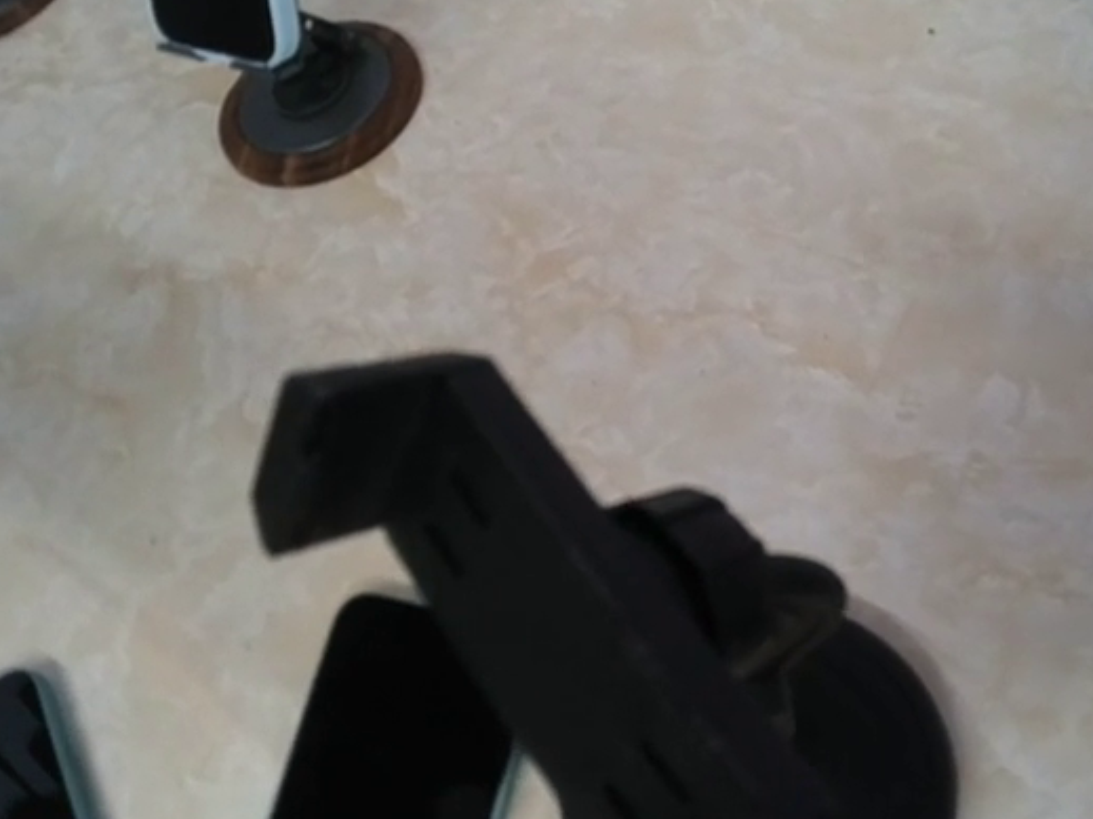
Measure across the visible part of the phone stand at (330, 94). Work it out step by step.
Actual size: about 9.1 cm
Edge pixels: (243, 173), (397, 35)
Size in pixels = sqrt((397 - 243)^2 + (173 - 35)^2) = 207 px
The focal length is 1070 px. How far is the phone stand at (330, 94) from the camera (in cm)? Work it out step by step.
Depth = focal length * actual size / size in pixels = 1070 * 9.1 / 207 = 47.0 cm
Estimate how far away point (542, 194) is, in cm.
41.3
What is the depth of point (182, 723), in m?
0.328
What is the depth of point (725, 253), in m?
0.389
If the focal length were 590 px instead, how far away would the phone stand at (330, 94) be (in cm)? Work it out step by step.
Depth = focal length * actual size / size in pixels = 590 * 9.1 / 207 = 25.9 cm
